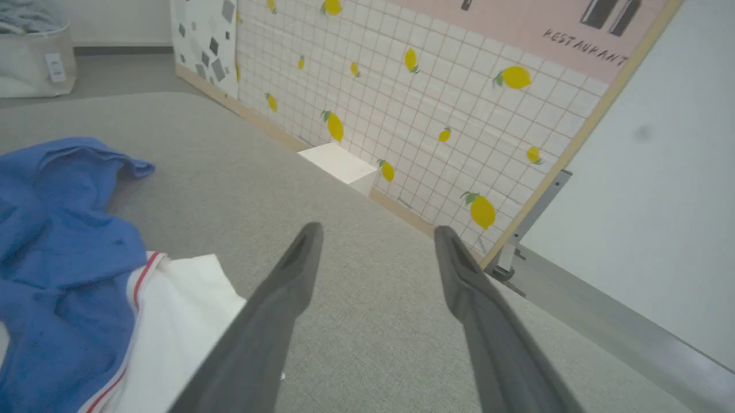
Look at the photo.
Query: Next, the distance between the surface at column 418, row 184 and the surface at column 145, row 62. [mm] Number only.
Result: 1750
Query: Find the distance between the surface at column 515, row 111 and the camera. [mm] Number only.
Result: 705
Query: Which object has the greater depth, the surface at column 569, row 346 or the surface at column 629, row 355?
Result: surface at column 629, row 355
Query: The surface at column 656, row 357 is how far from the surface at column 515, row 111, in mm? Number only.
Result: 956
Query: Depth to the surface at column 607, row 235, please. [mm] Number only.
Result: 838
